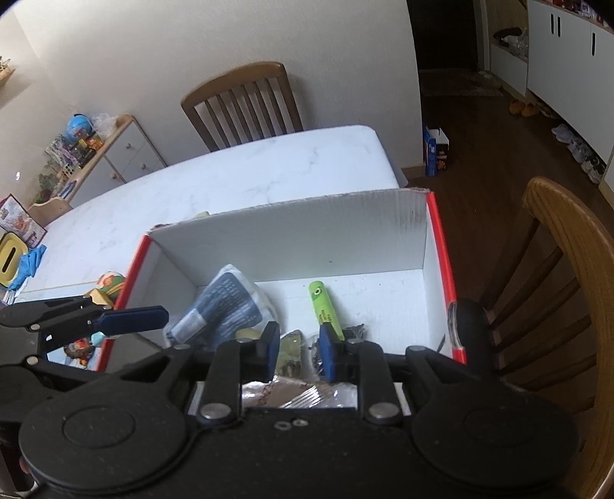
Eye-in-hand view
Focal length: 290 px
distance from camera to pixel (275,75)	90.2 centimeters
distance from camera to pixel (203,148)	129.1 centimeters
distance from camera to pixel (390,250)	26.3 centimeters
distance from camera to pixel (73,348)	33.7 centimeters
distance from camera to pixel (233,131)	113.9 centimeters
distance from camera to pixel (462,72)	195.9 centimeters
